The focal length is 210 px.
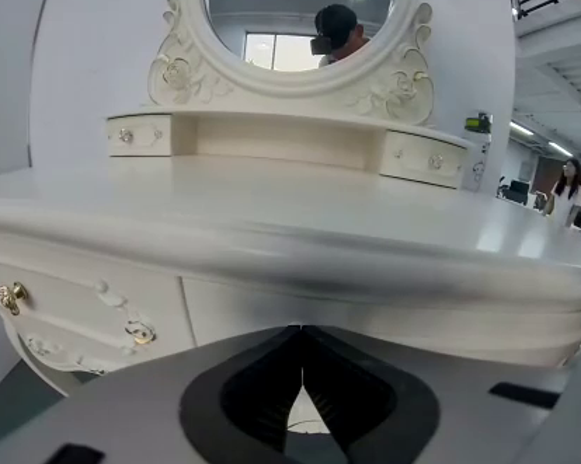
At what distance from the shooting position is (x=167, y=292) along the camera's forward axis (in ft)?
0.374

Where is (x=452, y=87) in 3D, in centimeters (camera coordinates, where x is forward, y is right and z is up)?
(35.9, 38.1, 34.2)

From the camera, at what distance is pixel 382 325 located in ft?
0.357

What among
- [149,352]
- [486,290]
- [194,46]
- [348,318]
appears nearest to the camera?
[486,290]

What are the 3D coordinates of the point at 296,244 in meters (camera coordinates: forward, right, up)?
(0.082, 0.002, -0.005)

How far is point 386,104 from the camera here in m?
0.376

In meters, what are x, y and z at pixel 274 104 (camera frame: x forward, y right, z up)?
(0.400, -0.036, 0.267)

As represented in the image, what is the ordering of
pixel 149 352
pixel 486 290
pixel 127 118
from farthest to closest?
pixel 127 118, pixel 149 352, pixel 486 290

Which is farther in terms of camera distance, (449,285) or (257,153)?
(257,153)

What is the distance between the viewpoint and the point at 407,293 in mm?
77

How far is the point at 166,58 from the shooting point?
35.8 centimetres

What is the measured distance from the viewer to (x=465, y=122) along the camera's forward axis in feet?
1.208

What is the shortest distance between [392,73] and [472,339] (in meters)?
0.482

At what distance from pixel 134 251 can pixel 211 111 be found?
31.2cm

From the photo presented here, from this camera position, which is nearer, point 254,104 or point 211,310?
point 211,310

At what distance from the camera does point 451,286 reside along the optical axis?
7.2 cm

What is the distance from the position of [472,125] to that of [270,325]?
542 mm

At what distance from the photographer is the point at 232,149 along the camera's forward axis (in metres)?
0.432

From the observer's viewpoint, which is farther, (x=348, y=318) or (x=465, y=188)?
(x=465, y=188)

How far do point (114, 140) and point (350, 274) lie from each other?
48.4 cm

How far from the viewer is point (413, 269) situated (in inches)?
2.92

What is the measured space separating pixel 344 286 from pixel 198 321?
93mm

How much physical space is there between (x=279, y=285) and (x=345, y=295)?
27mm
